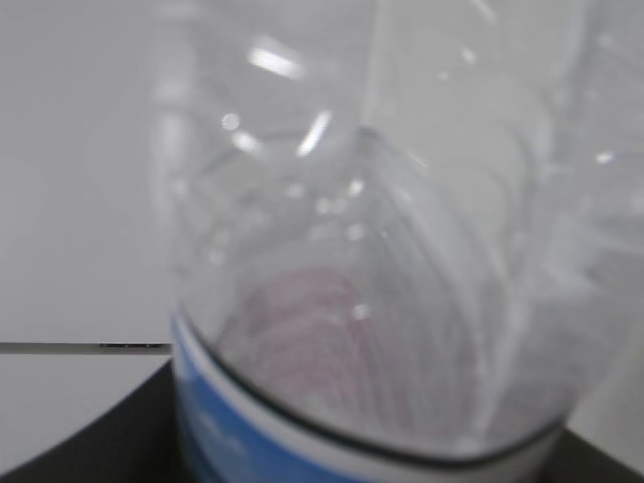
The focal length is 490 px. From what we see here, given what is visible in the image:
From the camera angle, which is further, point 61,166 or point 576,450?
point 61,166

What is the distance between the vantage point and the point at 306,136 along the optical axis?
1.162ft

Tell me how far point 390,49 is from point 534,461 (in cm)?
31.4

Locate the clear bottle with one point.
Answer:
[382,262]

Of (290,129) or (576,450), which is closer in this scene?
(576,450)

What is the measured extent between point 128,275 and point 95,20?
177mm

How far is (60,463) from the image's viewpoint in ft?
0.222

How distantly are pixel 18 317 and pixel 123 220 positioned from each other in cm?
9.1

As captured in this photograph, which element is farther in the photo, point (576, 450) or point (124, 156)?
point (124, 156)

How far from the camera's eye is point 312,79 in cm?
34.3

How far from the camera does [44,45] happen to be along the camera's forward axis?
1.117 ft

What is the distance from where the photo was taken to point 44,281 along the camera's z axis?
33.4 cm

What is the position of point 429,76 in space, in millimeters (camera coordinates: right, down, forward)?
(77, -107, 358)

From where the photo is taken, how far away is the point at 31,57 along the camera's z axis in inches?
13.33

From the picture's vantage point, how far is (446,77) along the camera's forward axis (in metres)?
0.360

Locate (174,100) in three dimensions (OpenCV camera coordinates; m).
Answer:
(-0.103, -0.087, 0.346)

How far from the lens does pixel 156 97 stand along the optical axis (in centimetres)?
34.6

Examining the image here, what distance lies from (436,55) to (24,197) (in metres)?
0.298
